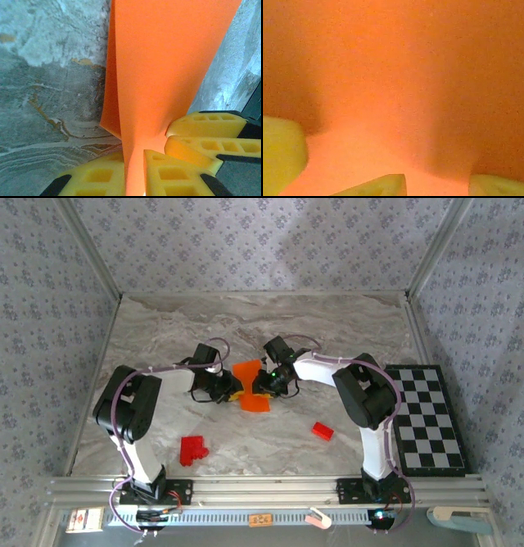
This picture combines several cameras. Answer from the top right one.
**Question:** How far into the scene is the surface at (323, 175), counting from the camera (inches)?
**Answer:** Somewhere near 5.0 in.

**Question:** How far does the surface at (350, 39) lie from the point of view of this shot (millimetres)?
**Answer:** The depth is 96 mm.

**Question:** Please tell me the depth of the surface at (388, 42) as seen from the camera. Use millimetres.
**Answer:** Depth: 88 mm.

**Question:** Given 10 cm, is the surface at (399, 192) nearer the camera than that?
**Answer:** Yep

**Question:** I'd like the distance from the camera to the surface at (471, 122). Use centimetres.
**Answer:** 8.1 cm from the camera.

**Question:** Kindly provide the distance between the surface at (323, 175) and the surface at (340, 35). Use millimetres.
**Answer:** ~54 mm

